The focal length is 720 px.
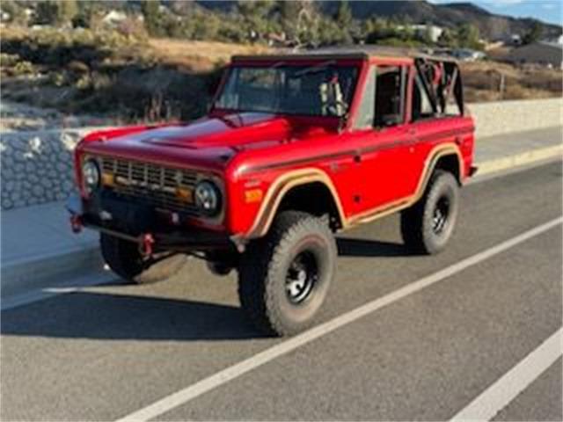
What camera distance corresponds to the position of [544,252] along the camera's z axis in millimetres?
7320

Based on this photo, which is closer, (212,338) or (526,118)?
(212,338)

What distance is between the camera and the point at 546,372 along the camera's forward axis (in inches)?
181

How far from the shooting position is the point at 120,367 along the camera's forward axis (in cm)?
448

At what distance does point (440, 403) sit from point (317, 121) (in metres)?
2.54

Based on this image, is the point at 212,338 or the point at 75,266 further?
the point at 75,266

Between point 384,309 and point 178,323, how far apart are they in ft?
5.20

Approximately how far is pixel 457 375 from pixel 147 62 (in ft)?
140

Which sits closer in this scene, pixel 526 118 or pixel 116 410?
pixel 116 410

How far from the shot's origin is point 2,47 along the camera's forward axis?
2517 inches

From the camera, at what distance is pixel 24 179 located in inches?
302

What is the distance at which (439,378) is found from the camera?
4.42 metres

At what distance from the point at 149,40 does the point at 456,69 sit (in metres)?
64.2

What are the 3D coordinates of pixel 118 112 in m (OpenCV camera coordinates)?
(-6.98, -4.19, 30.91)

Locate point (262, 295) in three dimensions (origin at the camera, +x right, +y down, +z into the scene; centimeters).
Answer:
(-13, 56, 478)

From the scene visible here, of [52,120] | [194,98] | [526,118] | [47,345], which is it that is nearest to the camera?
[47,345]

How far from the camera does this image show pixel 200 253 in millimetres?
5188

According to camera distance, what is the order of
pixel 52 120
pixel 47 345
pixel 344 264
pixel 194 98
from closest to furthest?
1. pixel 47 345
2. pixel 344 264
3. pixel 52 120
4. pixel 194 98

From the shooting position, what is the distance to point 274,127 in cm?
566

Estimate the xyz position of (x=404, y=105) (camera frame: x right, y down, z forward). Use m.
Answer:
(1.08, -0.92, 6.34)

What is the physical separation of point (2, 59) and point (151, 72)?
64.0ft

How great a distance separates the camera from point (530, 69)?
52.2 meters

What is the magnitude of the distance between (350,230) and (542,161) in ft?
26.5
